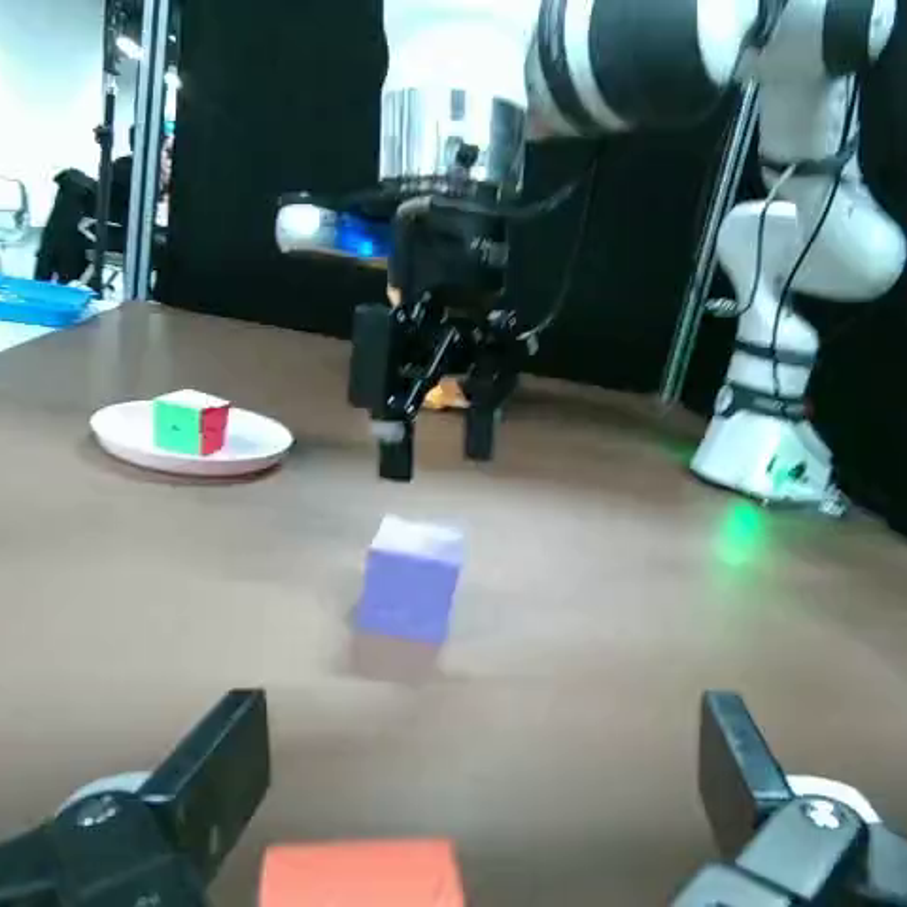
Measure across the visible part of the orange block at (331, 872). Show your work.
Actual size ≈ 6.4 cm
Edges: (259, 872), (462, 872)
Size in pixels = 462 - 259 = 203 px
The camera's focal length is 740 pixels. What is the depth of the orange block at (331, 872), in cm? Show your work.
Depth = focal length × actual size / size in pixels = 740 × 6.4 / 203 = 23.3 cm
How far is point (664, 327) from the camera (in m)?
1.693
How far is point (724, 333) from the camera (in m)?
1.568
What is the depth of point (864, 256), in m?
0.929
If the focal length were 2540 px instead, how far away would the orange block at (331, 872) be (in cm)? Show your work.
Depth = focal length × actual size / size in pixels = 2540 × 6.4 / 203 = 80.1 cm
